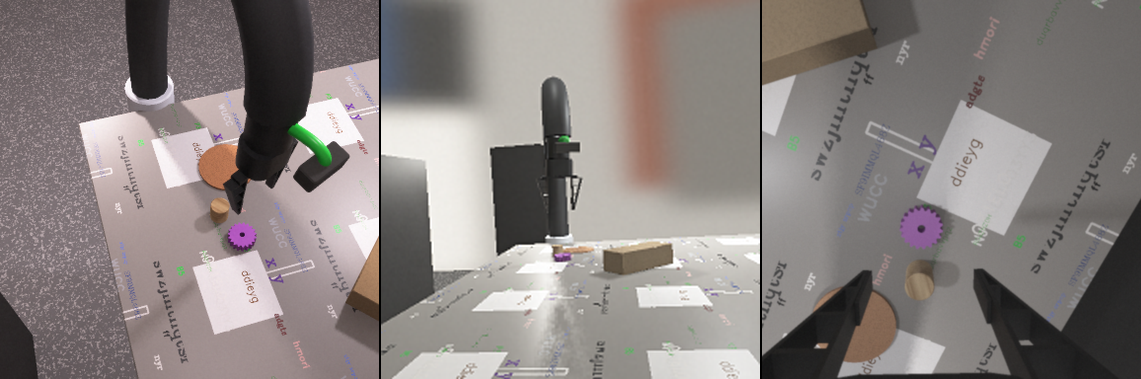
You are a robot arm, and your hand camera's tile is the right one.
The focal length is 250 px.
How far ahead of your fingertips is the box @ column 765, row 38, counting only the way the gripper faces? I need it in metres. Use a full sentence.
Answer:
The box @ column 765, row 38 lies ahead of the gripper tips, along the gripper axis, by 0.074 metres.
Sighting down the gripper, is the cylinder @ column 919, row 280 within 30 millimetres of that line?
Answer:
Nope
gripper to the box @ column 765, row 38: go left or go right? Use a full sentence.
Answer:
Measured against the claw, the box @ column 765, row 38 lies left.
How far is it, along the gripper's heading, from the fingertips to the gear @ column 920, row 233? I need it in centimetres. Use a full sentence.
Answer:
To be level with the gear @ column 920, row 233, the gripper must still advance 11.1 centimetres.
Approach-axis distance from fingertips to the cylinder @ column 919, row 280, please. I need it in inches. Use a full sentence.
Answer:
Only counting the approach direction, the cylinder @ column 919, row 280 is forward of the fingertip plane by 3.7 inches.
